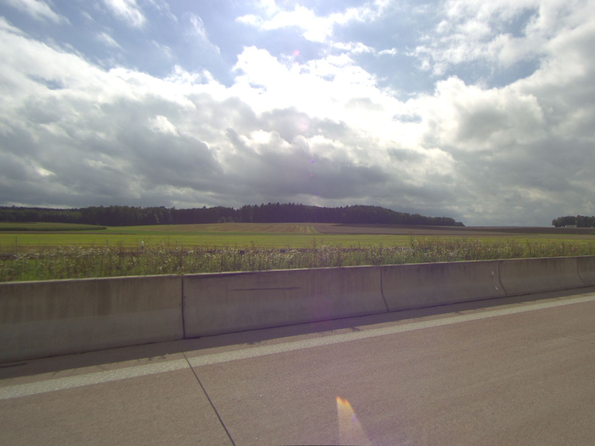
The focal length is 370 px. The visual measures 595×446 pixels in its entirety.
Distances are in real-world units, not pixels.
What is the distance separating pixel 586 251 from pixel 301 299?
9.53 metres

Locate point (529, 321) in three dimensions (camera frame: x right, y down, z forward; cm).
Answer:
(369, 151, 559)

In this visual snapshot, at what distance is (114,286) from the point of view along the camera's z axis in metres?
4.81

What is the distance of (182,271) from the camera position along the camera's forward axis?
17.8 ft

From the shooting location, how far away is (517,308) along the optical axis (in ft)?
21.5

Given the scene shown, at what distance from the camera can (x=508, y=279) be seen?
841 cm

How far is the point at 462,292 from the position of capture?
24.7 ft

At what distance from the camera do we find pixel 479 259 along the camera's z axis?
26.2 feet

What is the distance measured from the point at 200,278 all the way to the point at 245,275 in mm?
665

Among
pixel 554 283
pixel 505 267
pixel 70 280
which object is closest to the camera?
pixel 70 280

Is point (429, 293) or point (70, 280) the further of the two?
point (429, 293)

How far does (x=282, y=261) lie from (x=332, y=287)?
3.11ft

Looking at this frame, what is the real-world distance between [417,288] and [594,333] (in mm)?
2853

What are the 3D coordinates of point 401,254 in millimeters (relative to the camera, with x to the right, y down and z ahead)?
(2109, 612, 7299)

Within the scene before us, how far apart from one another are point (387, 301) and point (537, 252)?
5.59 m

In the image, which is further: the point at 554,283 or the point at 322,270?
the point at 554,283

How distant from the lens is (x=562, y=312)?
246 inches

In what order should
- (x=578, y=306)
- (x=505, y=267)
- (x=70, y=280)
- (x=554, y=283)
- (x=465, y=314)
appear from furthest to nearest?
(x=554, y=283)
(x=505, y=267)
(x=578, y=306)
(x=465, y=314)
(x=70, y=280)

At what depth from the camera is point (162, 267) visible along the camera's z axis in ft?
17.7

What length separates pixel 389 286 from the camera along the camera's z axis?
6831mm

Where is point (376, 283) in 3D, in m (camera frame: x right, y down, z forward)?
(1.46, 1.08, 6.69)

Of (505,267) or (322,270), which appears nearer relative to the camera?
(322,270)

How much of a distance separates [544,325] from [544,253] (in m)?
4.83
